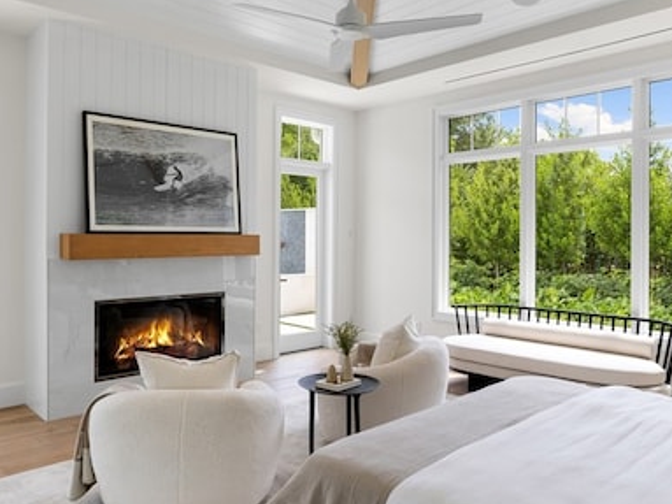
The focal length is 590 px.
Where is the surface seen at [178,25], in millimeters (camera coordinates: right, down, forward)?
(-1268, -1811, 4639)

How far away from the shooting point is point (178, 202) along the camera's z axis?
4.87m

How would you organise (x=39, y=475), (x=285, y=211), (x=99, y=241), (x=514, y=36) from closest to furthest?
1. (x=39, y=475)
2. (x=99, y=241)
3. (x=514, y=36)
4. (x=285, y=211)

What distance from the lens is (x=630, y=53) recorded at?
510 centimetres

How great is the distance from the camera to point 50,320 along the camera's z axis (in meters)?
4.23

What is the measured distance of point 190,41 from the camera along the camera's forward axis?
15.7 feet

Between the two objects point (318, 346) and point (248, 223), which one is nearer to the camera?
point (248, 223)

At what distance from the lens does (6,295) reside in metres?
4.52

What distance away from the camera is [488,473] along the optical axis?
1.84 meters

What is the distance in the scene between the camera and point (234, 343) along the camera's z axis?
5.33 m

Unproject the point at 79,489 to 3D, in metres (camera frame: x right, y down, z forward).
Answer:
(-1.24, 1.14, 2.79)

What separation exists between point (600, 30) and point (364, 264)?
361 cm

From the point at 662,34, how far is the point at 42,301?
16.9 ft

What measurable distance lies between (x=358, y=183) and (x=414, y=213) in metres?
0.93

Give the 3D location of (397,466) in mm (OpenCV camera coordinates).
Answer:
(196, 695, 1937)

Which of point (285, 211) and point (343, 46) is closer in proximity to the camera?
point (343, 46)

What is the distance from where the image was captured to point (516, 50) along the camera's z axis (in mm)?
5043

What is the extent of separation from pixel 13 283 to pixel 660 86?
18.1 feet

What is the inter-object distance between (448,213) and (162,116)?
3.23 m

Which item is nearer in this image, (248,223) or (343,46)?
(343,46)

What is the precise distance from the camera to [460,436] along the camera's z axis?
2227mm

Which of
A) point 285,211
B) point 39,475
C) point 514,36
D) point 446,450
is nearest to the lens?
point 446,450

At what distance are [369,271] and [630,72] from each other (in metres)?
3.41
